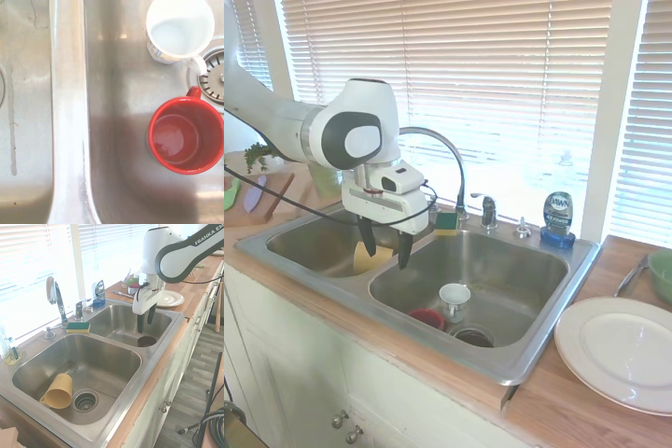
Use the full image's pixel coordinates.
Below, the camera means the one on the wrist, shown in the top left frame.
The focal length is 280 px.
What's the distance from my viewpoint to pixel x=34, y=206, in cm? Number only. 42.2
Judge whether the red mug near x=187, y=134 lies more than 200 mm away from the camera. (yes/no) yes
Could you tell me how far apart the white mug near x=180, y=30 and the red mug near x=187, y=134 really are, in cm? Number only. 15.5
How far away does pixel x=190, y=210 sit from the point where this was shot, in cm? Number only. 40.2
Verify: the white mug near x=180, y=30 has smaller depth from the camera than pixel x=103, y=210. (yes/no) no
